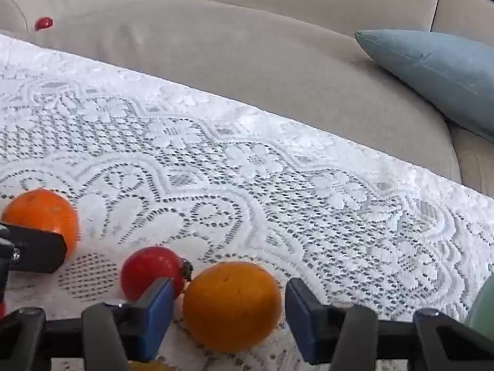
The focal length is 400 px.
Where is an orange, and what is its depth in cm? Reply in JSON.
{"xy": [232, 302], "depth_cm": 16.5}
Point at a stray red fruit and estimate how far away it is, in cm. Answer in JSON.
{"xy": [151, 264], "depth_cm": 18.3}
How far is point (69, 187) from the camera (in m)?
0.26
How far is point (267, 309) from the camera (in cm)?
16.7
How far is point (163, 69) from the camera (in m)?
0.49
